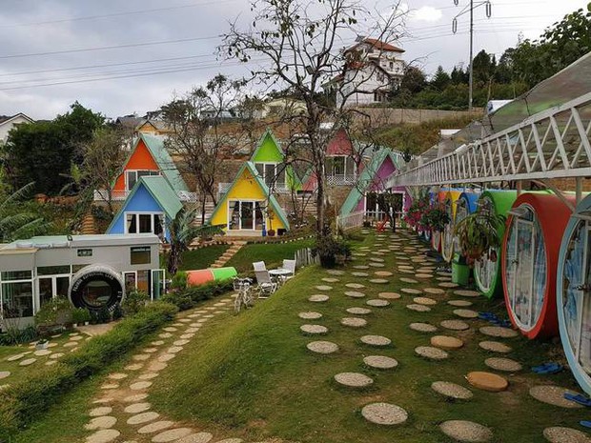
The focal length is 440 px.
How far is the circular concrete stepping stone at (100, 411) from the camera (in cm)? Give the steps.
Opposite edges: (89, 413), (112, 409)
Actual span ≈ 37.9 cm
Span in pixels = √((112 − 89)² + (413 − 409)²) = 23 px
Depth = focal length × actual span ÷ span in pixels = 440 × 37.9 ÷ 23 = 725.0 cm
